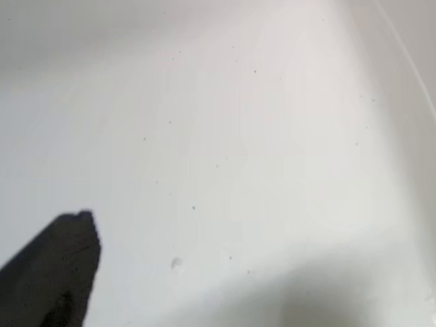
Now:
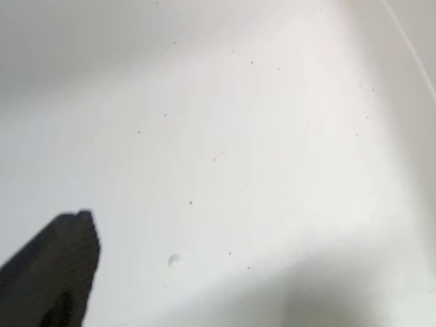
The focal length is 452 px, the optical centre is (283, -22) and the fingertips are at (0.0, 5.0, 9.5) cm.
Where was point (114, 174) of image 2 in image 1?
[117, 177]
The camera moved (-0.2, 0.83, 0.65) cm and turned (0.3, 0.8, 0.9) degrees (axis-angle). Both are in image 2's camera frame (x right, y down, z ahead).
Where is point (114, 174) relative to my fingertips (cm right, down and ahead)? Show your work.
Match in image 1: (117, 177)
Lens distortion: small
Corrected for the turn = (117, 177) rotated by (-0.3, -0.8, -0.9) degrees = (113, 184)
Shift in y = 184 − 174 = 10 px
Pixels from centre = 184 − (-22) = 206 px
Depth = (focal length × move down − pixels from centre × move ahead) / shift = (452 × 0.83 − 206 × 0.65) / 10 = (375.16 − 133.9) / 10 = 241.26 / 10 = 24.1 cm
Right of the camera ≈ -9.0 cm
Down from the camera ≈ 9.8 cm
Offset = (right, down, depth) − fingertips = (-9.0, 9.8, 24.1) − (0.0, 5.0, 9.5) = (-9.0, 4.8, 14.6) cm
Is that point where the fingertips would close? no
